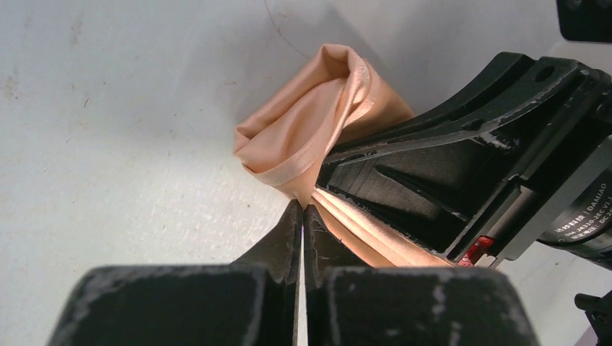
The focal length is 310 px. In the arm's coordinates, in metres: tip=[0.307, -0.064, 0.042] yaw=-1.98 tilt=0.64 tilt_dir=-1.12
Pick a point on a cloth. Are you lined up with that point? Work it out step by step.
Cloth: at (336, 104)
Spot straight below the gripper: (277, 183)
Offset right in the picture ≈ 0.019 m
Offset up in the picture ≈ 0.049 m
Picture right, in the arm's axes = (cos(yaw), sin(yaw)) = (cos(-1.98), sin(-1.98)) = (-0.398, -0.917)
Picture up, in the arm's axes = (-sin(yaw), cos(yaw)) = (0.917, -0.398)
Move = offset right * picture right + offset up * picture up = 0.019 * (-0.398, -0.917) + 0.049 * (0.917, -0.398) = (0.037, -0.037) m
Goal = tip + move = (0.307, -0.064) + (0.037, -0.037) = (0.344, -0.101) m
Distance to move = sqrt(0.037^2 + (-0.037)^2) = 0.052 m
Lined up (within 0.02 m)? 0.052 >= 0.02, so no
